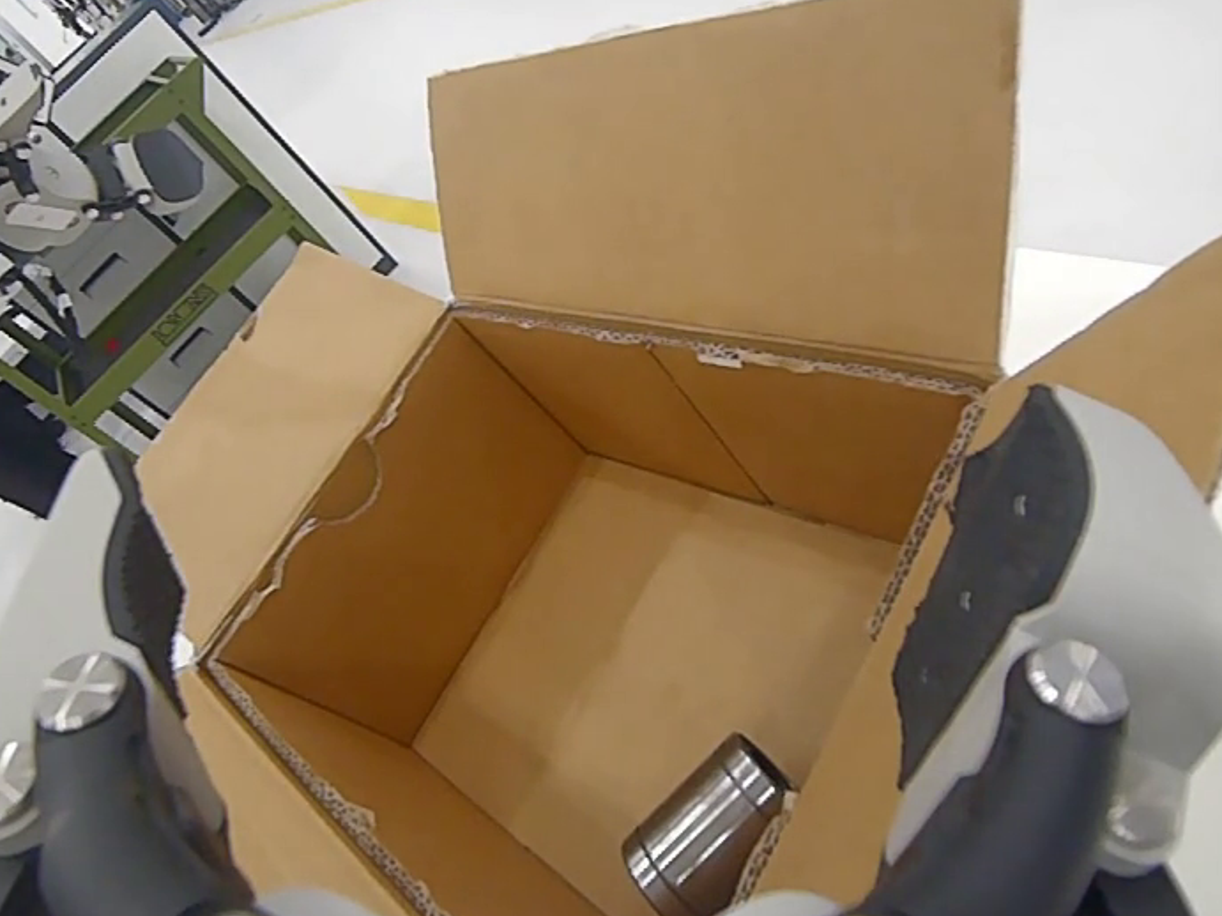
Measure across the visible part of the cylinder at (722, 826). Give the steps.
True size ≈ 7.5 cm
Edges: (648, 901), (779, 770)
Size in pixels = √((779 − 648)² + (901 − 770)²) = 185 px
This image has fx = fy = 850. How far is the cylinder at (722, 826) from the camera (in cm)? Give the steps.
Distance from the camera = focal length × true size / size in pixels = 850 × 7.5 / 185 = 34.5 cm
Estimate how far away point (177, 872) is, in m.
0.07
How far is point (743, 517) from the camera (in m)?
0.47
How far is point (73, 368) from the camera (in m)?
1.77
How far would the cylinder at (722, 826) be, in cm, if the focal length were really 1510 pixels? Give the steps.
Distance from the camera = focal length × true size / size in pixels = 1510 × 7.5 / 185 = 61.2 cm
